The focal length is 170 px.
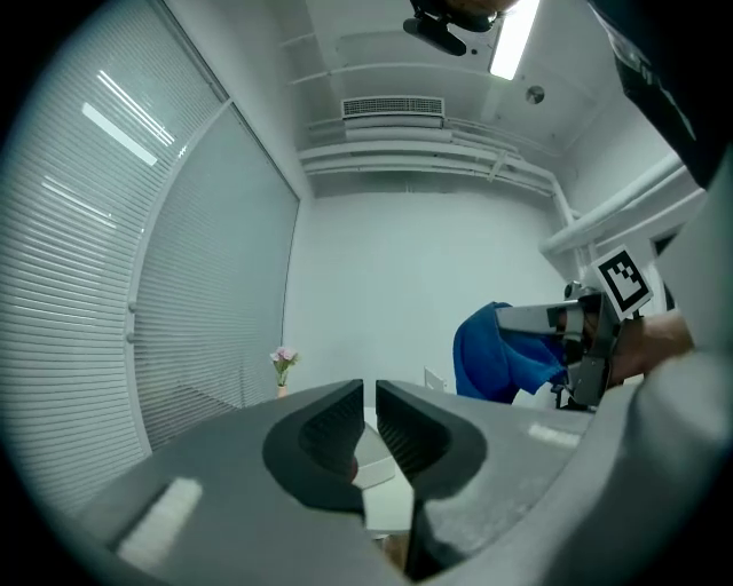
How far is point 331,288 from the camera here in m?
1.528

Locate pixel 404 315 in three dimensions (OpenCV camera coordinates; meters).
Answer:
(0.308, 0.182, 1.428)

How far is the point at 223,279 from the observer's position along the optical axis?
0.752 m

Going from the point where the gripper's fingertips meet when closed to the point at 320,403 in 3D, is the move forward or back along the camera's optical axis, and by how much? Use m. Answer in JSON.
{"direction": "back", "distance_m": 0.041}

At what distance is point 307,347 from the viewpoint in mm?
1430

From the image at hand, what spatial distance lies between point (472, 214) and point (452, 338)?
130.4cm

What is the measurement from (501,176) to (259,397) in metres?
2.968

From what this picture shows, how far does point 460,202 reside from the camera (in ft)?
5.333

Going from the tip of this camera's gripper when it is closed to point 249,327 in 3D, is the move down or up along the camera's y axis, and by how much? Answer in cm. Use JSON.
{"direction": "down", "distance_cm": 16.1}

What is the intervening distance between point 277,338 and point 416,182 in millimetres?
2100

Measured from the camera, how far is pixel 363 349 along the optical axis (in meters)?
1.395

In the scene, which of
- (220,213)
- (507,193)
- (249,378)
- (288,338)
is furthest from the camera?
(507,193)

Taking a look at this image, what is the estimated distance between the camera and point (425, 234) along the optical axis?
1573 millimetres

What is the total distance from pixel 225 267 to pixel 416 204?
1.742 m

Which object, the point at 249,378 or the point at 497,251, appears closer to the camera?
the point at 249,378

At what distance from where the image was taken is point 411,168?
1.454m

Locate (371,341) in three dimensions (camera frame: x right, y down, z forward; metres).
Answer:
(0.028, 0.400, 1.405)

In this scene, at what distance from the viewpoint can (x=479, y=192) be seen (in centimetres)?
163.6

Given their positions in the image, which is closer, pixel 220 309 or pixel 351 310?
pixel 220 309

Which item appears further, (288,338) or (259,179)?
(288,338)

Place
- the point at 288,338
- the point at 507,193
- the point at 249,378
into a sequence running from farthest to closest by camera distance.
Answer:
the point at 507,193
the point at 288,338
the point at 249,378

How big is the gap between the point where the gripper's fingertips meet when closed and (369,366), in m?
1.369

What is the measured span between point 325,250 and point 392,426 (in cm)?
167.0

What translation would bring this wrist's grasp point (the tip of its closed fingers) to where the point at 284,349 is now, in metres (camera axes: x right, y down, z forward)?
(-0.388, 0.202, 0.611)

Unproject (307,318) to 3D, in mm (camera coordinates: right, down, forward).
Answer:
(-542, 224, 1486)

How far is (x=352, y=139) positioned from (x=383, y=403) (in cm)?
187.0

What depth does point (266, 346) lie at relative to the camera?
1.105m
